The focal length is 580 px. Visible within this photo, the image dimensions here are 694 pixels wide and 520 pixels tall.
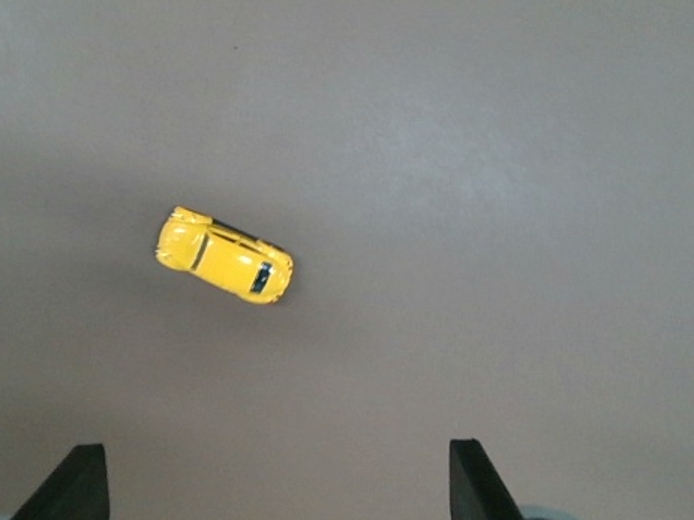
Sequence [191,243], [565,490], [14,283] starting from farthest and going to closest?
[565,490] → [14,283] → [191,243]

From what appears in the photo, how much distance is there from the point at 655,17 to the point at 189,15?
1.196 feet

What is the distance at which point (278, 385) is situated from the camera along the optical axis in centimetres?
49.6

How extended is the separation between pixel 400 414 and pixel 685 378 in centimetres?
24.1

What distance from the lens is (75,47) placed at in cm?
44.2

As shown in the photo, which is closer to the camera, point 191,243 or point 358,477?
point 191,243

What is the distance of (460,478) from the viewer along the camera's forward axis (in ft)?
0.460

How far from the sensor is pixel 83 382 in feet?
1.596

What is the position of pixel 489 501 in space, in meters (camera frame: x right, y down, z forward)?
(0.029, 0.049, 0.122)

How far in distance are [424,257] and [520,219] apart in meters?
0.083

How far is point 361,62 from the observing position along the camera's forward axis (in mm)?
452

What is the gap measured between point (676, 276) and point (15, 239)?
1.791ft

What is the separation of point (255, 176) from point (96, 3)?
183 millimetres

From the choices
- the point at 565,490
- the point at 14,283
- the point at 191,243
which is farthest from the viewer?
the point at 565,490

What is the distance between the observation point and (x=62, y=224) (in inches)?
18.35

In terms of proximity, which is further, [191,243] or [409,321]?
[409,321]

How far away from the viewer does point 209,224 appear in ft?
1.482

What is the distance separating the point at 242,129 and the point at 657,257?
1.160 ft

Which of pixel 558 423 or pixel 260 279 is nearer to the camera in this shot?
pixel 260 279

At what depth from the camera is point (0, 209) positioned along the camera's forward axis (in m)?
0.459

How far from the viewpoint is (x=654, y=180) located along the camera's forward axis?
1.555 feet

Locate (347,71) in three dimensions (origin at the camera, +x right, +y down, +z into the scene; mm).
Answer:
(0, -149, 453)

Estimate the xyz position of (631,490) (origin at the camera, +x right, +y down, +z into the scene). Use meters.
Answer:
(0.244, 0.198, 0.514)
